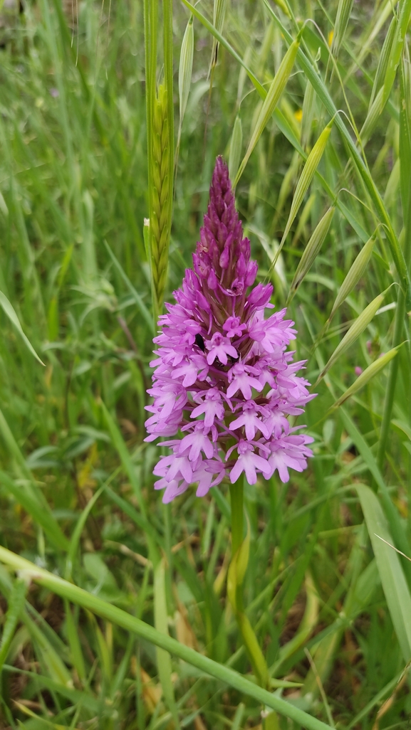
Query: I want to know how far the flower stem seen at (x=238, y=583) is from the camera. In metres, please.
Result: Approximately 0.145 metres.
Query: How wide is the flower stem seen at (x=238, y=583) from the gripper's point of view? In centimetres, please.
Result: 0.3 centimetres wide.
